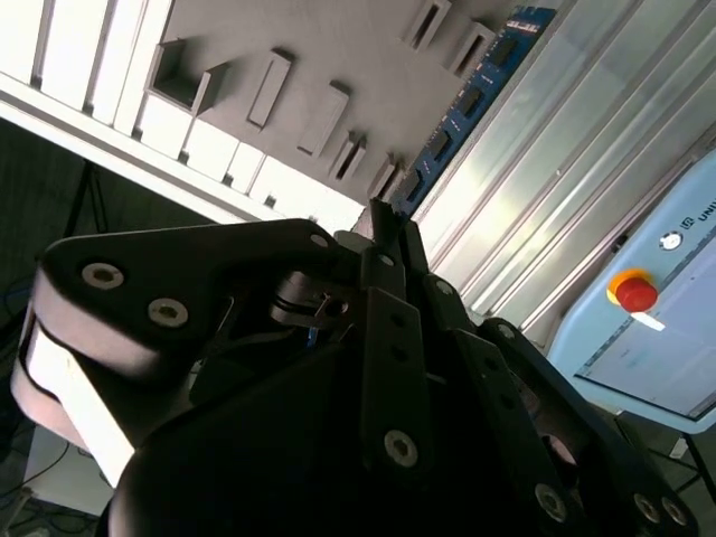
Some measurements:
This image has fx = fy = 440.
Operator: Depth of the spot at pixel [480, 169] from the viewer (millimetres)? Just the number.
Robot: 365
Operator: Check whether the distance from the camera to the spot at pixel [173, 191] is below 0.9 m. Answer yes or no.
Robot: Yes
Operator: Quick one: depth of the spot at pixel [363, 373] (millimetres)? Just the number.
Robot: 78
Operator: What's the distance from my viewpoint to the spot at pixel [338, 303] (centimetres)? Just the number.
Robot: 11.2
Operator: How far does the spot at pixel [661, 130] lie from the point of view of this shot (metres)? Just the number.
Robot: 0.347
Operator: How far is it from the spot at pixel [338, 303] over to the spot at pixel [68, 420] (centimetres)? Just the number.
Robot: 6.1
